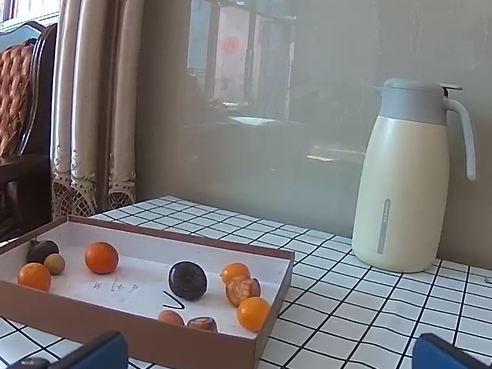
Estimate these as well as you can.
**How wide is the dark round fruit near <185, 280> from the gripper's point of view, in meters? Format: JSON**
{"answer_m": 0.043}

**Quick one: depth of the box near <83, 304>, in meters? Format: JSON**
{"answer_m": 0.366}

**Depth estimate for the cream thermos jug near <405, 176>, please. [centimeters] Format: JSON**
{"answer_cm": 58.2}

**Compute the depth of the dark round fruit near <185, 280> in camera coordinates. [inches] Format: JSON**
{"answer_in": 18.9}

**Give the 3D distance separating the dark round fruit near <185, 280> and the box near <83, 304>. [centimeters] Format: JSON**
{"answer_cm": 13.5}

